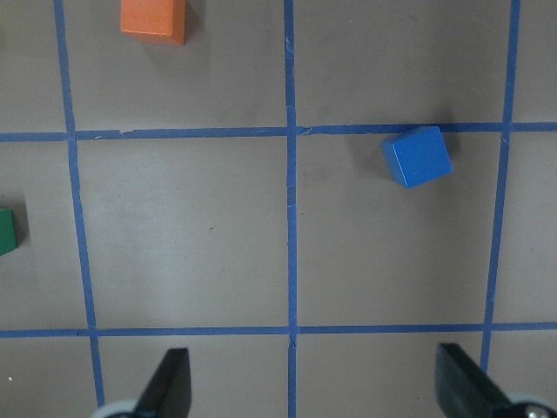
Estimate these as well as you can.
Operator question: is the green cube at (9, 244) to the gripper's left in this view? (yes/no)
Yes.
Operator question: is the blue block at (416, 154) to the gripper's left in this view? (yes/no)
No.
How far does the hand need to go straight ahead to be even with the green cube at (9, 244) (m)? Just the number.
0.293
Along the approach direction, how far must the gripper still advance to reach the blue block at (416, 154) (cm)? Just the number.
24.8
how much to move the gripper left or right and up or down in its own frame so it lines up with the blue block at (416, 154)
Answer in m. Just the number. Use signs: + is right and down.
0.119, -0.087
